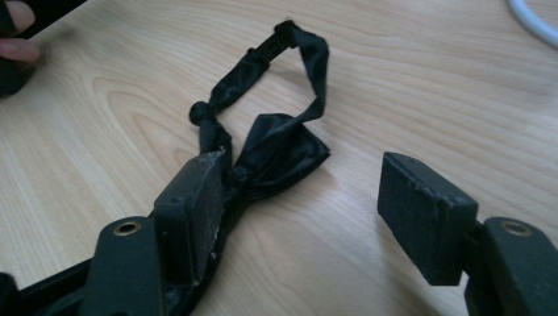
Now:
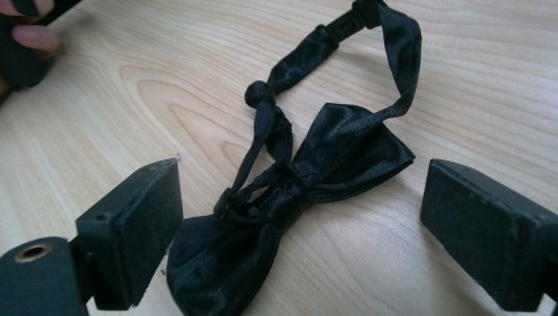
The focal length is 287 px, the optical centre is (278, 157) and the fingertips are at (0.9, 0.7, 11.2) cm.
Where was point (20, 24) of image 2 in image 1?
[1, 37]
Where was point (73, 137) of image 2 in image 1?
[44, 142]
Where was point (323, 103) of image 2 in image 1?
[257, 115]
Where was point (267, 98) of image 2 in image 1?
[209, 115]
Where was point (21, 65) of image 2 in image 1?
[2, 74]
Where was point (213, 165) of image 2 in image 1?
[166, 169]
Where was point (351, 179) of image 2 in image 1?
[281, 175]
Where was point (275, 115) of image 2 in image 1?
[216, 130]
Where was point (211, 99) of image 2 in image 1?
[170, 110]
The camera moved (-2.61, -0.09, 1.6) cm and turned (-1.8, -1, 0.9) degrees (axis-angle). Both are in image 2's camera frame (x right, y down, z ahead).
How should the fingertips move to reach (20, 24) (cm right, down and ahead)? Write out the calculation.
In image 1: (1, 37)
Lens distortion: small
Corrected for the turn = (1, 37) rotated by (1.8, 1, -0.9) degrees = (5, 33)
Shift in x = 5 − 20 = -15 px
Pixels from centre = 5 − 278 = -273 px
Depth = (focal length × move right − pixels from centre × move ahead) ÷ shift = (287 × (-2.61) − (-273) × 1.6) ÷ (-15) = (-749.07 − (-436.8)) ÷ (-15) = -312.27 ÷ (-15) = 20.8 cm
Right of the camera = (x − centre x) × depth ÷ focal length = (20 − 278) × 20.8 ÷ 287 = -18.7 cm
Down from the camera = (y − centre y) × depth ÷ focal length = (24 − 157) × 20.8 ÷ 287 = -9.6 cm
From the fingertips = (right, down, depth) − fingertips = (-18.7, -9.6, 20.8) − (0.9, 0.7, 11.2) = (-19.6, -10.3, 9.6) cm
Between the fingers? no
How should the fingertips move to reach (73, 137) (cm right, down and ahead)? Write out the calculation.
In image 1: (44, 142)
Lens distortion: small
Corrected for the turn = (44, 142) rotated by (1.8, 1, -0.9) degrees = (52, 137)
Shift in x = 52 − 73 = -21 px
Pixels from centre = 52 − 278 = -226 px
Depth = (focal length × move right − pixels from centre × move ahead) ÷ shift = (287 × (-2.61) − (-226) × 1.6) ÷ (-21) = (-749.07 − (-361.6)) ÷ (-21) = -387.47 ÷ (-21) = 18.5 cm
Right of the camera ≈ -13.4 cm
Down from the camera ≈ -1.3 cm
From the fingertips = (right, down, depth) − fingertips = (-13.4, -1.3, 18.5) − (0.9, 0.7, 11.2) = (-14.3, -2.0, 7.3) cm
Between the fingers? no
